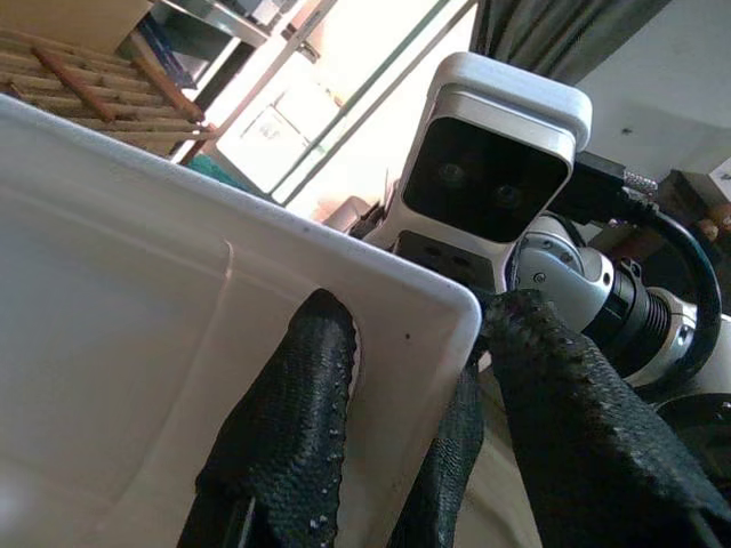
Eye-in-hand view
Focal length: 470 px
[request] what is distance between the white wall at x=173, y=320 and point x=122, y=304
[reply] 0.5 inches
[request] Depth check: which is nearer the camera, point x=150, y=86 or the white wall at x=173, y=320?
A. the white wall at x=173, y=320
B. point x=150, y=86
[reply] A
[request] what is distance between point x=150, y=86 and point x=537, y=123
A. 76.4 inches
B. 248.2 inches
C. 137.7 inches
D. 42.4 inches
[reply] D
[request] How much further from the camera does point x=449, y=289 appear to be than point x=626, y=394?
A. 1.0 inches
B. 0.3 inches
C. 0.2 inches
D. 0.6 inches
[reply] A
